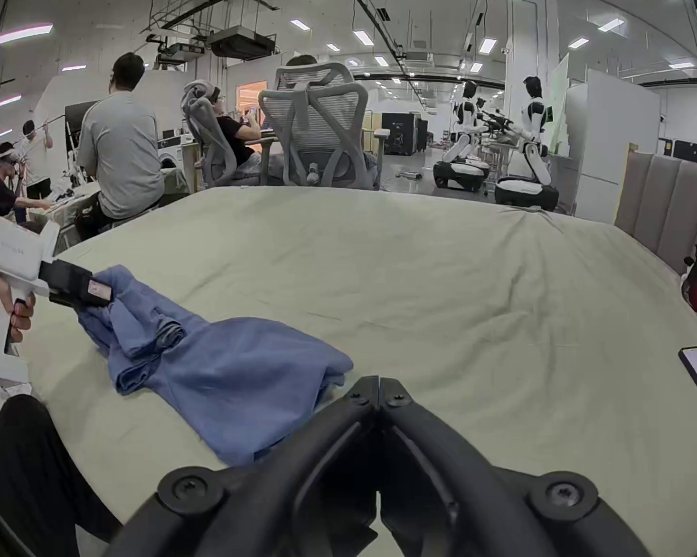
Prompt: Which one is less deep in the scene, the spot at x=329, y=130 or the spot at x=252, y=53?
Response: spot at x=329, y=130

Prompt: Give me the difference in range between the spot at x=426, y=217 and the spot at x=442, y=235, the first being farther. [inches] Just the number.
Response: 5.0

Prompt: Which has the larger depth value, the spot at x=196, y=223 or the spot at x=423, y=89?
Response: spot at x=423, y=89

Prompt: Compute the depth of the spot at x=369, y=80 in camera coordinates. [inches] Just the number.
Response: 246.8

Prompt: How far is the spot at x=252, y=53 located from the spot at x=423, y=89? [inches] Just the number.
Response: 188.6

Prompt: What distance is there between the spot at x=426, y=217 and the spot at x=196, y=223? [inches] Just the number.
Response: 28.2

